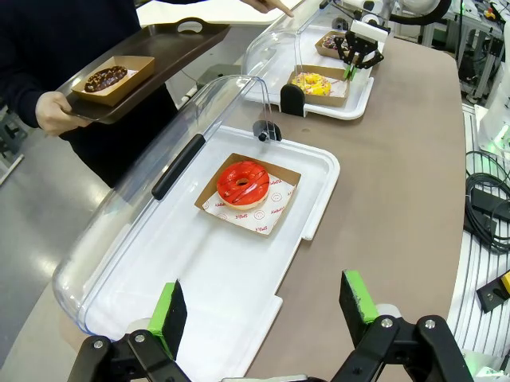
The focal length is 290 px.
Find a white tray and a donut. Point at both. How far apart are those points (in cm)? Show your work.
White tray: pixel (229, 268), depth ~ 44.0 cm
Donut: pixel (243, 183), depth ~ 49.5 cm
Offset in the image plane ~ 13.6 cm
Depth offset = 49.5 - 44.0 = 5.5 cm
Straight-line distance = sqrt(offset in the image plane**2 + depth offset**2) = sqrt(13.6**2 + 5.5**2) = 14.7 cm
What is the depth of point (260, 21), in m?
1.01
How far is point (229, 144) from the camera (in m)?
0.58
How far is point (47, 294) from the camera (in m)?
0.46
